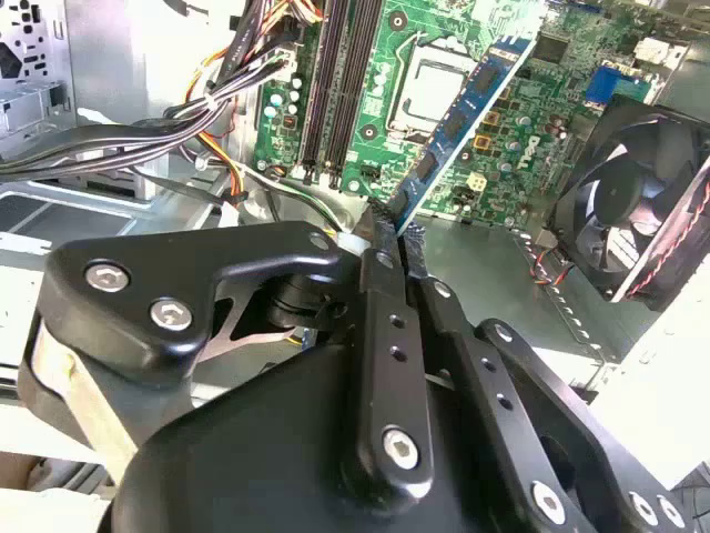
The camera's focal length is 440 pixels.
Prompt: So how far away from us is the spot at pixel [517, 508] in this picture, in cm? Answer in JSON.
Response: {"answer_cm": 6.2}

